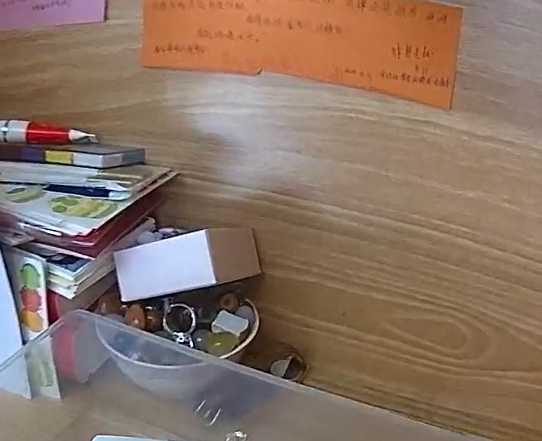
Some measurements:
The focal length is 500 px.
> distance from camera to the point at x=88, y=143?
A: 22.0 centimeters
B: 56.9 centimeters
C: 35.4 centimeters
D: 13.7 centimeters
C
> Depth to the point at x=245, y=290, please.
A: 36.1 centimeters
B: 65.6 centimeters
A
> Give me the depth of the point at x=358, y=69.
A: 29.9 centimeters
B: 12.9 centimeters
C: 19.7 centimeters
D: 8.5 centimeters
A
> Please tell me whether the point at x=23, y=47 or the point at x=418, y=157 is farther from the camera.
A: the point at x=23, y=47
B: the point at x=418, y=157
A
> How far into the scene is the point at x=101, y=166, counting from the camera?
A: 65.8 centimeters
B: 15.7 centimeters
C: 32.2 centimeters
D: 134.7 centimeters
C
> What is the distance between the camera and the point at x=162, y=93?
A: 34.7 centimeters
B: 49.3 centimeters
A
